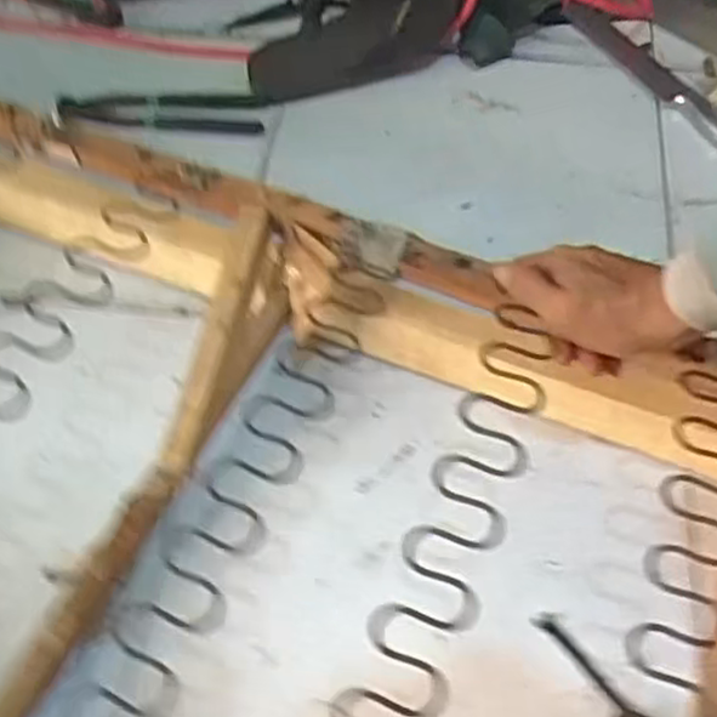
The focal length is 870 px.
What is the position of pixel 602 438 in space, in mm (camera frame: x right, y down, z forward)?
(194, 64, 699)

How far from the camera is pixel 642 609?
24.62 inches

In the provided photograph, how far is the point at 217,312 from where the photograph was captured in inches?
26.04

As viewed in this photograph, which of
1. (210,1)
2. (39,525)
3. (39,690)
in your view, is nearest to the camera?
(39,690)

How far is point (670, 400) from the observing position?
25.09 inches

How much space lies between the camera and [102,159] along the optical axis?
0.713 meters

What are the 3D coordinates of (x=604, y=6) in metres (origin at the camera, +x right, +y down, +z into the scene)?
(0.275, -0.393, 0.988)

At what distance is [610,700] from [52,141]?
1.981ft

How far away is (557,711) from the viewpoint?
590 millimetres

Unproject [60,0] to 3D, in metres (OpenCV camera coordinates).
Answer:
(-0.358, -0.429, 1.039)

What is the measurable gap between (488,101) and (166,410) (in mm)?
484

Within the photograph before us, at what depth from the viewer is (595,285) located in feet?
1.884

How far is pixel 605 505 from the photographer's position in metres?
0.675

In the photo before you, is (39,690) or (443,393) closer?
(39,690)

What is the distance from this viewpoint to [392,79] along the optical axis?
96.0 cm

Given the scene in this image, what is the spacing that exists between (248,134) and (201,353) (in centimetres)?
34.0

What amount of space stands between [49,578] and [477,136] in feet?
1.944

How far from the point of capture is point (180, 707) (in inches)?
23.02

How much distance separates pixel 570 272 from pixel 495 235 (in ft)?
0.874

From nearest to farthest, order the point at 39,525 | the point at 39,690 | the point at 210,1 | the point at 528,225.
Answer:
1. the point at 39,690
2. the point at 39,525
3. the point at 528,225
4. the point at 210,1

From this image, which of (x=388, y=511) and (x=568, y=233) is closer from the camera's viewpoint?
(x=388, y=511)

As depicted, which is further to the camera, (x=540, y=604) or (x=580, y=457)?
(x=580, y=457)

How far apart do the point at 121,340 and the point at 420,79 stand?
0.448 m
